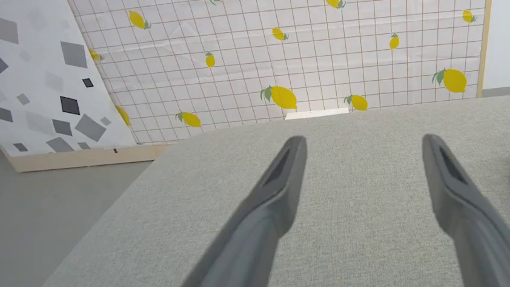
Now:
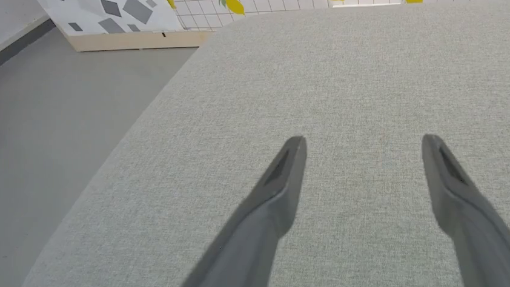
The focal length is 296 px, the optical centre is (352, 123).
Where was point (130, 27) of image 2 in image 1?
[80, 145]
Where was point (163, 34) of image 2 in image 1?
[114, 150]
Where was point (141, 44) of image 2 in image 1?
[90, 161]
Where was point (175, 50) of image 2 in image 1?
[127, 164]
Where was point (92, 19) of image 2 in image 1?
[40, 139]
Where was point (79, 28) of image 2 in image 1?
[24, 148]
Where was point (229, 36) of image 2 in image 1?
[180, 154]
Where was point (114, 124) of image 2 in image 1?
[48, 250]
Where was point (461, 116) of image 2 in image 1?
[388, 213]
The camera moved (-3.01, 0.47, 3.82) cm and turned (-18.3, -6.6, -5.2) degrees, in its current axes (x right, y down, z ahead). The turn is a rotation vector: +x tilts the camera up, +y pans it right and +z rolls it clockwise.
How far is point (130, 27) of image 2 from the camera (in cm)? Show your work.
Match in image 1: (80, 145)
Lens distortion: too large to triangulate
Depth ≈ 111.1 cm
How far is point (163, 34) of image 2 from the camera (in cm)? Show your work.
Match in image 1: (114, 150)
Lens distortion: small
Without the rotation = (114, 150) rotated by (18.3, 6.6, 5.2) degrees = (162, 36)
Parallax in y = 36 − 34 = 2 px, too small to triangulate
Depth ≈ 112.1 cm
